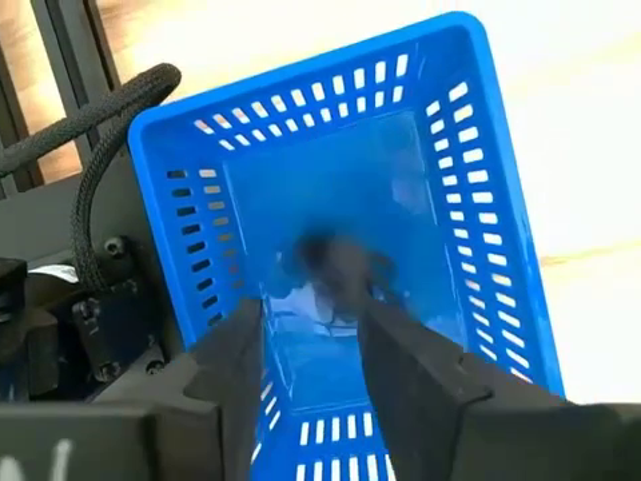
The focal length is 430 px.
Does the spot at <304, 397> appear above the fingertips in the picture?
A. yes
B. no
B
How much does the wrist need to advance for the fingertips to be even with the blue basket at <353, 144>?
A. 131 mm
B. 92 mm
B
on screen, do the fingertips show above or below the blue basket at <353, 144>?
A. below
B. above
A
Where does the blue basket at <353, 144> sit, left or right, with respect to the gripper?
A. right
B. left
A
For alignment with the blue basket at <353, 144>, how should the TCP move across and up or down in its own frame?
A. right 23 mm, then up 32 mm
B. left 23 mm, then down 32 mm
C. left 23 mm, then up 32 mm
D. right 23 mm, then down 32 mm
A
